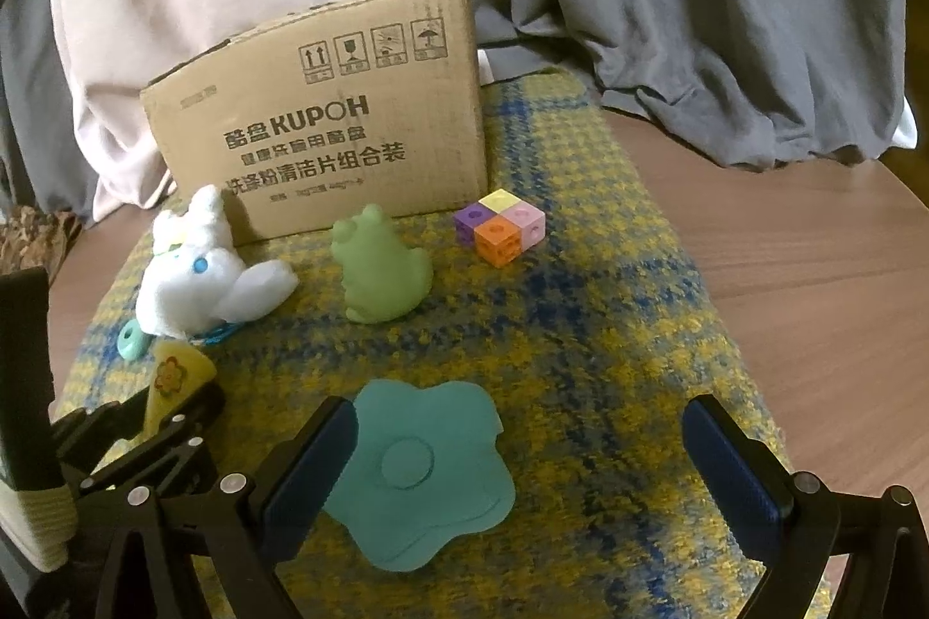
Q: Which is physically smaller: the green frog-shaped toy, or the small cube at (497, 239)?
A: small cube
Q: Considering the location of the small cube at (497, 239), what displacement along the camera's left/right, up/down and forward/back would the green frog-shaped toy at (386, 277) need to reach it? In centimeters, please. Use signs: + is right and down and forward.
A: [5.6, -2.1, 2.1]
